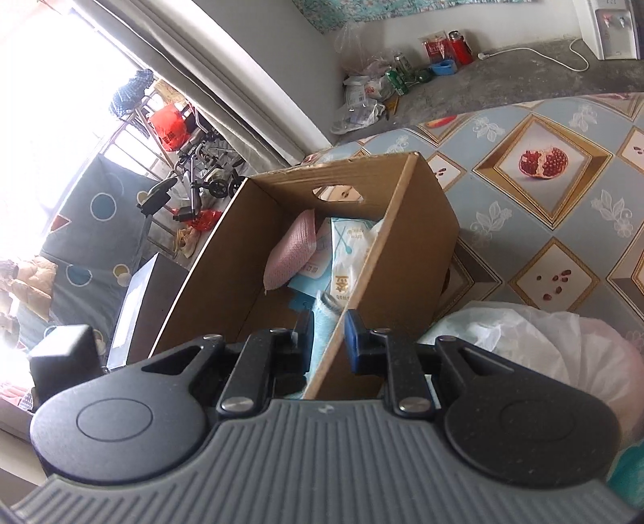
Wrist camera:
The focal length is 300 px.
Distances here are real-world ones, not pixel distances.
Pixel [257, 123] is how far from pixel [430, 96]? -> 91.7 cm
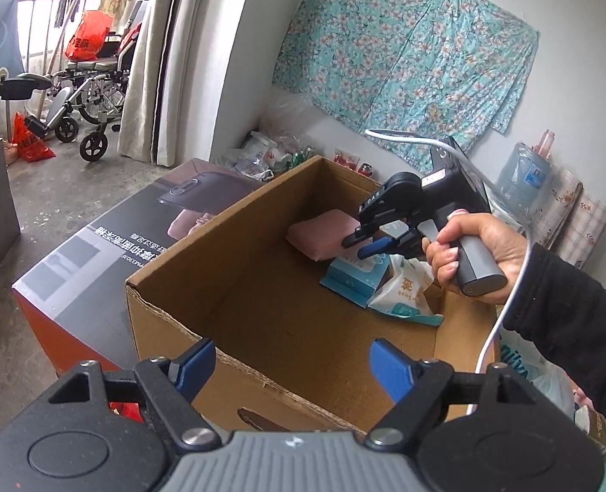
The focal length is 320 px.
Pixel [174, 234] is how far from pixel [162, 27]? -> 126.8 cm
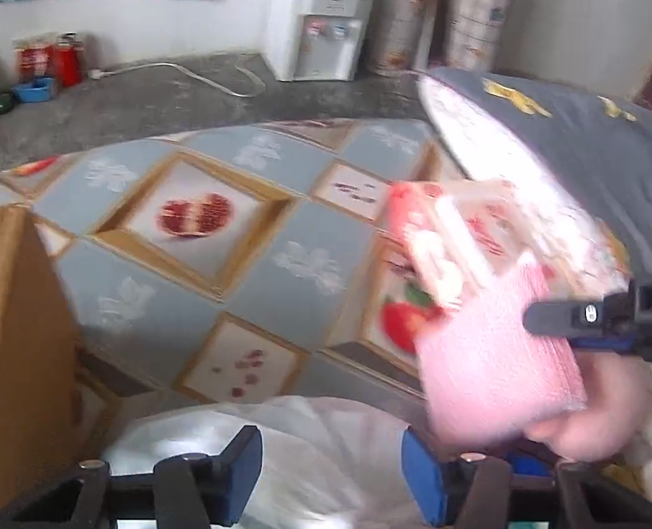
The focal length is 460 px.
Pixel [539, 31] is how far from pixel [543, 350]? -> 222.5 cm
